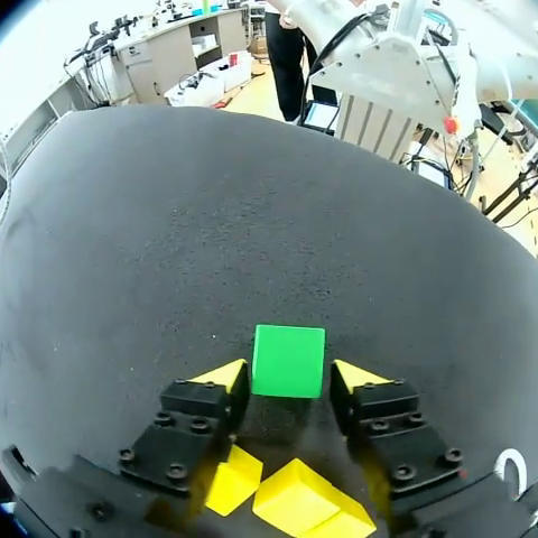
Set the gripper width for the green cube located at column 289, row 361: how wide is it? -> 30 mm
Say the depth of the table located at column 257, row 224. -> 151 mm
How far is the green cube located at column 289, row 361 from me, looking through this camera? -> 95 mm
